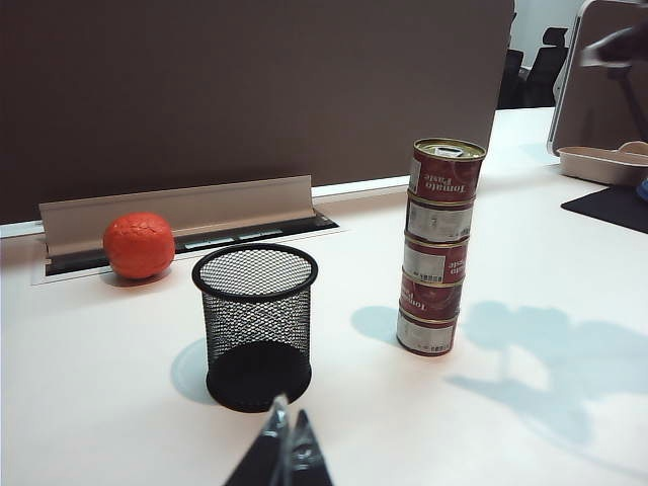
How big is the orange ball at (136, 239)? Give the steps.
Actual span ≈ 7.5 cm
Edge pixels: (128, 214), (151, 279)
Apparent span = sqrt((151 - 128)^2 + (279 - 214)^2) = 69 px
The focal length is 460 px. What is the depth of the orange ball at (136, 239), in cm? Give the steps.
Distance = focal length * actual span / apparent span = 460 * 7.5 / 69 = 50.0 cm
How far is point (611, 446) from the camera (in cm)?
32.0
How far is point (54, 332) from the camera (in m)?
0.42
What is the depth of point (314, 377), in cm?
37.6
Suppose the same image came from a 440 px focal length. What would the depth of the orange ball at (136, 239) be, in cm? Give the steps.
Distance = focal length * actual span / apparent span = 440 * 7.5 / 69 = 47.8 cm
